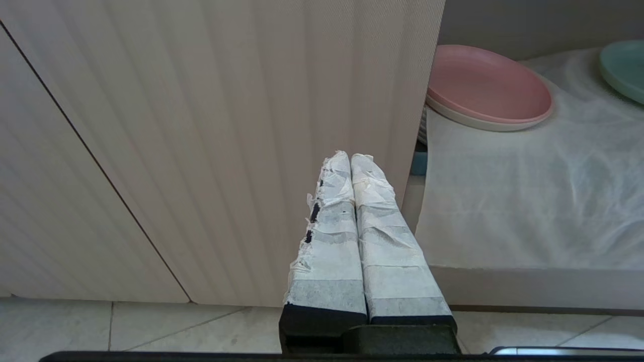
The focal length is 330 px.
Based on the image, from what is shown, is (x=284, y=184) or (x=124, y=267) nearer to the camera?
(x=284, y=184)

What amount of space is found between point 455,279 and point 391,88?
416 mm

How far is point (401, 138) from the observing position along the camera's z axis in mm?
362

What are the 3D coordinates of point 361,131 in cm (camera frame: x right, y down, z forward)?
(4.1, -5.7, 35.7)

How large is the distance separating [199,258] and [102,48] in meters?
0.35

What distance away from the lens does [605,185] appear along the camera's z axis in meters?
0.42

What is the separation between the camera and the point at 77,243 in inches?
21.20

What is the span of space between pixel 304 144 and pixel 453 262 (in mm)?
342

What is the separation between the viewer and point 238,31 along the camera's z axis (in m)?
0.29

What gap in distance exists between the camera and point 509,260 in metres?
0.53

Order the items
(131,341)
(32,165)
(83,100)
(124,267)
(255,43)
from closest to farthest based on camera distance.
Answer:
(255,43) < (83,100) < (32,165) < (124,267) < (131,341)

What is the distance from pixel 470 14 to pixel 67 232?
77.7cm

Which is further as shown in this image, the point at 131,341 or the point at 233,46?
the point at 131,341

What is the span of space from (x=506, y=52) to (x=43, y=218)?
0.85 m

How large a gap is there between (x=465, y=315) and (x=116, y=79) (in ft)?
2.44

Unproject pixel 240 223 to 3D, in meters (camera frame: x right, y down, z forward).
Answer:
(-0.122, 0.058, 0.477)

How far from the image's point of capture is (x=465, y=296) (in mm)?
637

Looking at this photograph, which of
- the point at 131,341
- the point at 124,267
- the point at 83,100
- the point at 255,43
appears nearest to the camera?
the point at 255,43

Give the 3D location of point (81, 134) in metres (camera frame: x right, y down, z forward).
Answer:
(-0.281, -0.057, 0.376)

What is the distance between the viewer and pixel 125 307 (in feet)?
2.36

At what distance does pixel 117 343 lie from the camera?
0.67 meters

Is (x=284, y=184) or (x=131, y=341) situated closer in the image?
(x=284, y=184)

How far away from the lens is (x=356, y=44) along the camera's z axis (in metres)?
0.29
